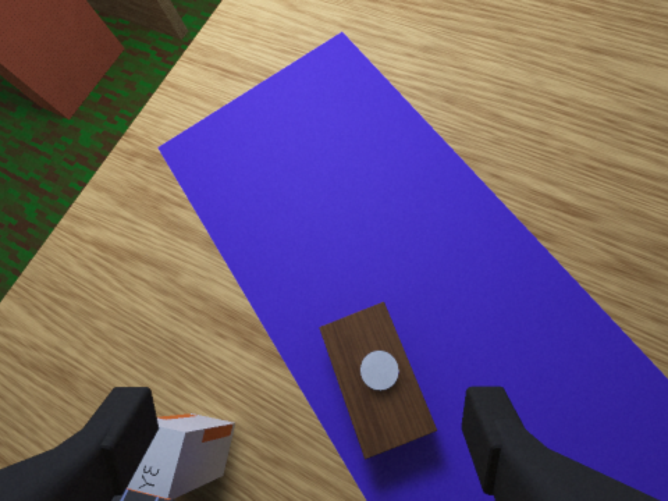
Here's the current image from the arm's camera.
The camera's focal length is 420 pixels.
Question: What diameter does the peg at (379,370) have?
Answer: 2.8 cm

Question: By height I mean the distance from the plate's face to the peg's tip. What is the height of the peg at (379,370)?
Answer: 0.6 cm

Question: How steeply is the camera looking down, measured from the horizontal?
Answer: 69°

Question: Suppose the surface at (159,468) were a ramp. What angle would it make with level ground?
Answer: 0°

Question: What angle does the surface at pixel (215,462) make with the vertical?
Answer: 0°

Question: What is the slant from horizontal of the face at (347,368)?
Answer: 0°

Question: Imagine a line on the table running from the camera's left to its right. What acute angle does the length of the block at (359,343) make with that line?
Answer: 70°

